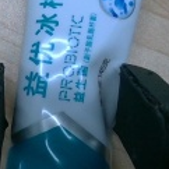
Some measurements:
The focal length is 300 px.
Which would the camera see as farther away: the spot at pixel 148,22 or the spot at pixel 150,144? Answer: Comparing how far the spot at pixel 148,22 and the spot at pixel 150,144 are from the camera, the farther is the spot at pixel 148,22.
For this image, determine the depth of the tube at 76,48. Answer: The distance between the lens and the tube at 76,48 is 8.9 cm.
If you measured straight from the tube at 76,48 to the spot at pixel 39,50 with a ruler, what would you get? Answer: The actual distance between the tube at 76,48 and the spot at pixel 39,50 is close to 1.1 cm.
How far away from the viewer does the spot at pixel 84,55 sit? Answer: Seen from the camera, the spot at pixel 84,55 lies at a depth of 8.9 cm.
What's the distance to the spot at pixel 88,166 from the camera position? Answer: The spot at pixel 88,166 lies at roughly 8.3 cm from the camera.
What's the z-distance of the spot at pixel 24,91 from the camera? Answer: The depth of the spot at pixel 24,91 is 8.3 cm.
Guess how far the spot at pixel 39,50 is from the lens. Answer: Along the camera's viewing axis, the spot at pixel 39,50 is 8.4 cm out.
